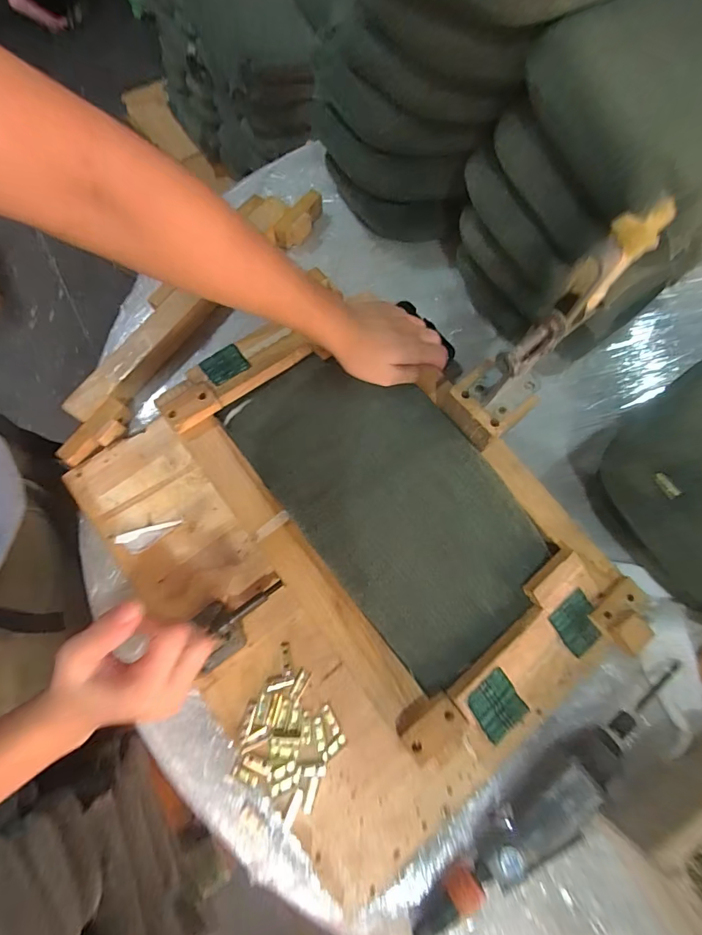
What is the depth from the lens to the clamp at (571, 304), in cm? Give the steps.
Edge pixels: (672, 197), (481, 406)
Physical size across the view ~ 23.5 cm
Apparent size = sqrt((672 - 481)**2 + (406 - 197)**2) = 283 px
Focal length ~ 420 px
Depth = focal length * physical size / apparent size = 420 * 23.5 / 283 = 34.9 cm
